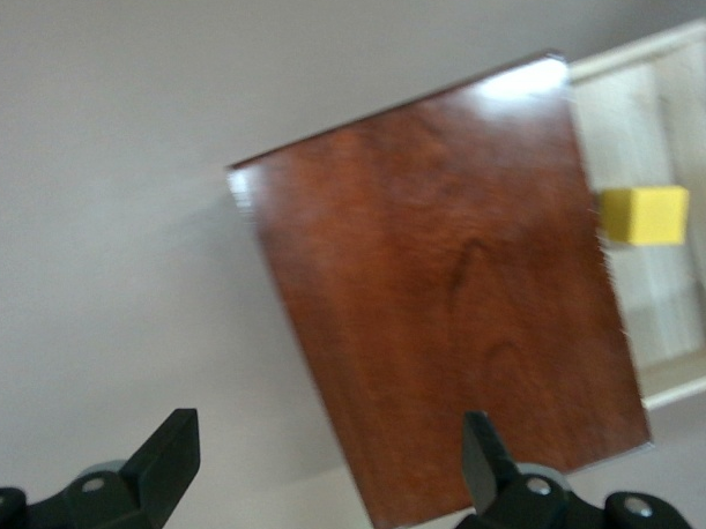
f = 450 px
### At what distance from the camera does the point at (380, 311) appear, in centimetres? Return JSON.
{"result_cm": 35.9}

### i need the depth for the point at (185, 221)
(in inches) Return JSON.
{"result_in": 21.9}

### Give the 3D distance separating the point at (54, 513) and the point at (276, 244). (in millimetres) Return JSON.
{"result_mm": 258}

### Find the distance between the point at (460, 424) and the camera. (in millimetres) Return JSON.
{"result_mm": 385}

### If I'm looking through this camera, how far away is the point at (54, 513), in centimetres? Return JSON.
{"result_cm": 10.1}

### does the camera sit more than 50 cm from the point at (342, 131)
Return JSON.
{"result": false}

